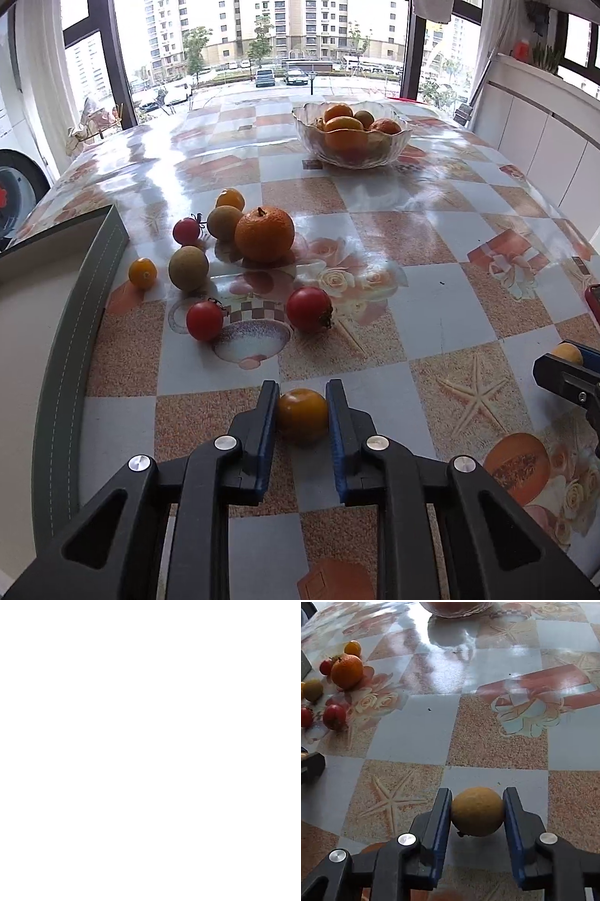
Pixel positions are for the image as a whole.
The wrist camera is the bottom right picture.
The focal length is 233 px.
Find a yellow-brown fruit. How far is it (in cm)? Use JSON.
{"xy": [478, 811], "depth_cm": 10.3}
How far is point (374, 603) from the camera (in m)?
0.384
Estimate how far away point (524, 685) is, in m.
0.182
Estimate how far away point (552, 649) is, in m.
0.207
